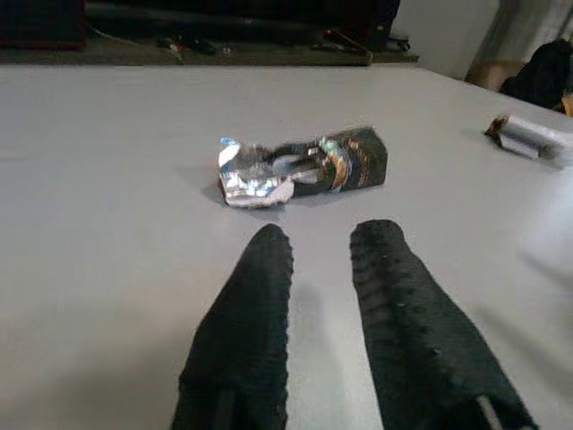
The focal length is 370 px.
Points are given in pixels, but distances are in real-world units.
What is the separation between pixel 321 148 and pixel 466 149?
0.232m

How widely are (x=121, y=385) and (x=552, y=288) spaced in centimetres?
22.6

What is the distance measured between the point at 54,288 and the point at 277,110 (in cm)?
29.5

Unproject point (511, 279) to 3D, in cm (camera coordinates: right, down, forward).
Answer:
(12.9, 3.6, 20.7)

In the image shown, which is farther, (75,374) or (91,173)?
(91,173)

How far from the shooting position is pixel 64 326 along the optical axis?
0.131 m

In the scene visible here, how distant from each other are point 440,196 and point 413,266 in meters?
0.229

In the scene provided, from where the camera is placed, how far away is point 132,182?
0.221m

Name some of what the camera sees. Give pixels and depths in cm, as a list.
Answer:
- wrapper (301,165): 23.7 cm

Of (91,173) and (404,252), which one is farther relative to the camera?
(91,173)

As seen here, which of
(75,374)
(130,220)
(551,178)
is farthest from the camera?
(551,178)

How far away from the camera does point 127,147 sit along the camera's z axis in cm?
25.8

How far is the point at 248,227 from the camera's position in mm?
205

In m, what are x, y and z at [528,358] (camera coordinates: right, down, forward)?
(0.107, 0.063, 0.159)

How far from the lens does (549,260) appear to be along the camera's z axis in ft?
0.759

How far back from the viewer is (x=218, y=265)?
0.568 feet

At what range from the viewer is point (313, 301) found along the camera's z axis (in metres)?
0.164

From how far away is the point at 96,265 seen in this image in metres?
0.159
